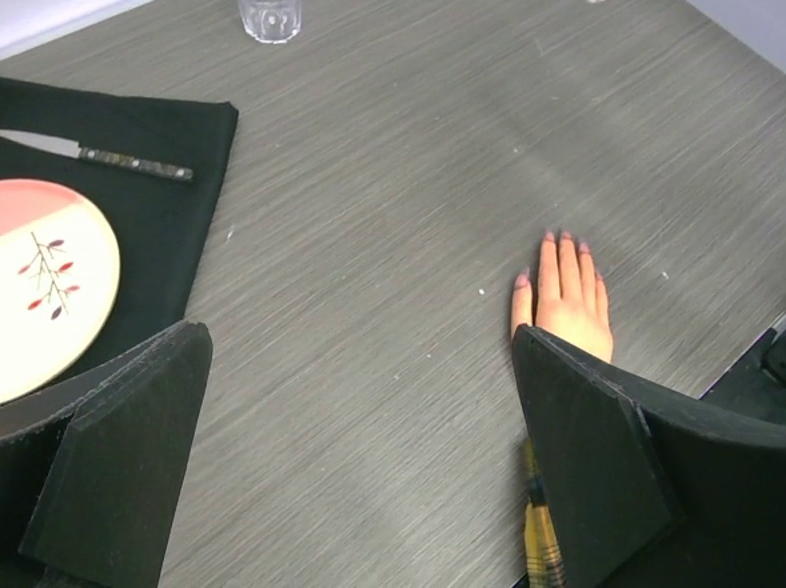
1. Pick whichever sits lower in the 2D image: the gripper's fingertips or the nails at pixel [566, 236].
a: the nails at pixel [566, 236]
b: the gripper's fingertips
b
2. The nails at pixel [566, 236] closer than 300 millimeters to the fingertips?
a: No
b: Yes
a
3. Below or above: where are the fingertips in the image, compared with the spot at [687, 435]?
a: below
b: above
b
